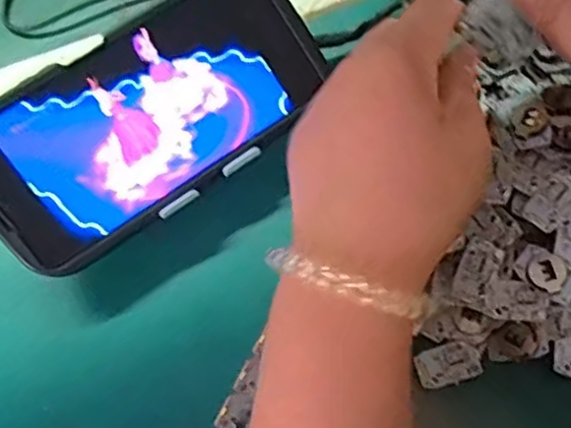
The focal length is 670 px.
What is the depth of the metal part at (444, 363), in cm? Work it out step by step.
Edges: (415, 373), (481, 356)
Actual size ≈ 3.2 cm
Size in the image = sqrt((481 - 415)^2 + (373 - 356)^2) = 68 px
Depth = focal length * actual size / size in the image = 670 * 3.2 / 68 = 31.5 cm
